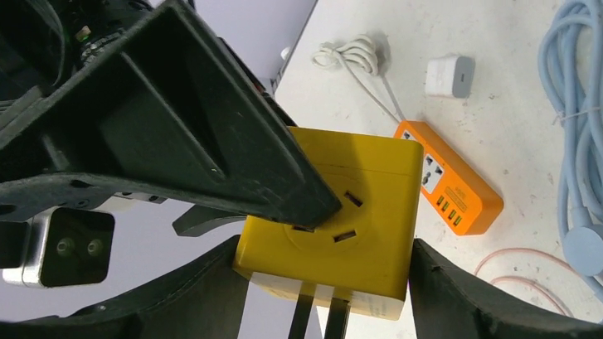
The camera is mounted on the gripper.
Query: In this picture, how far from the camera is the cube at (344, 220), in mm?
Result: 121 mm
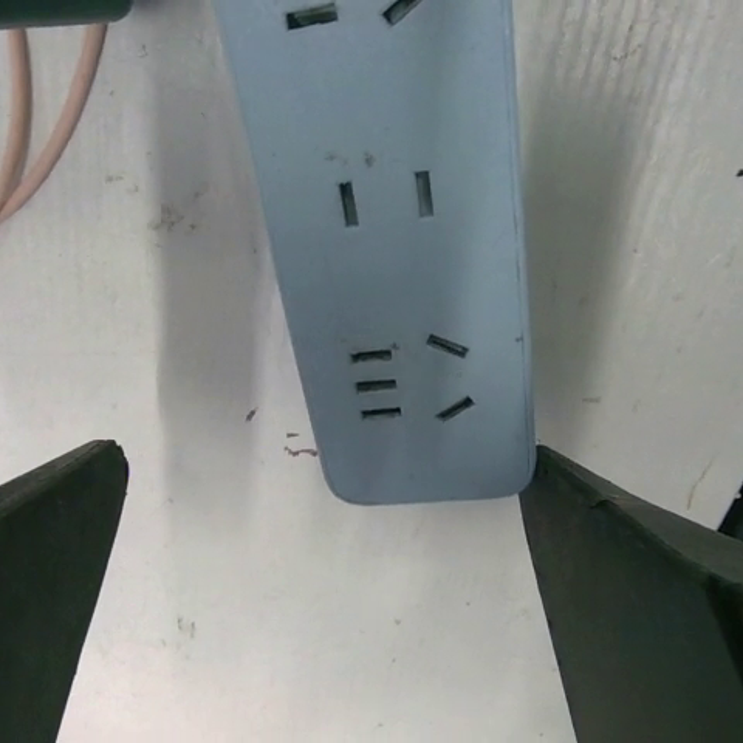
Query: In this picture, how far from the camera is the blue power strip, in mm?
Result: 114 mm
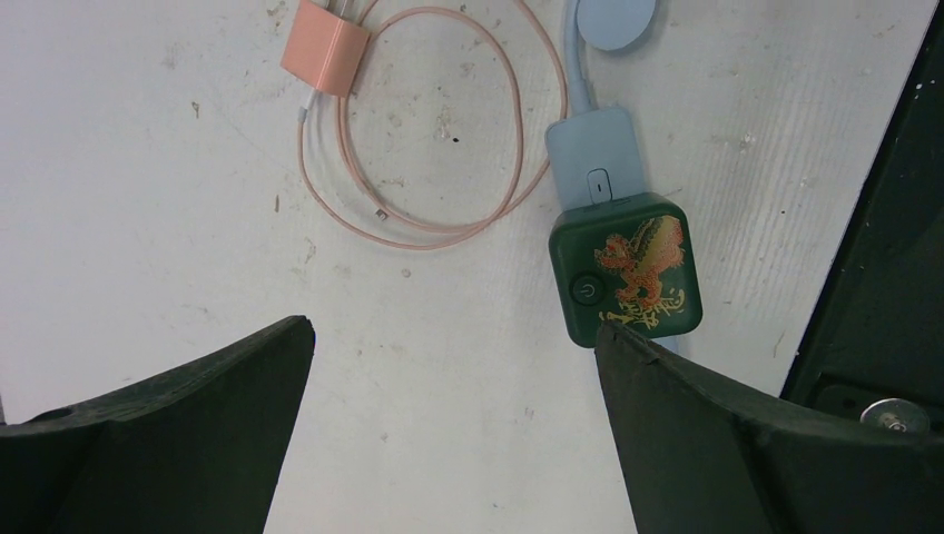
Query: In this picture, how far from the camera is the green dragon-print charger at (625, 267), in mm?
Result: 200 mm
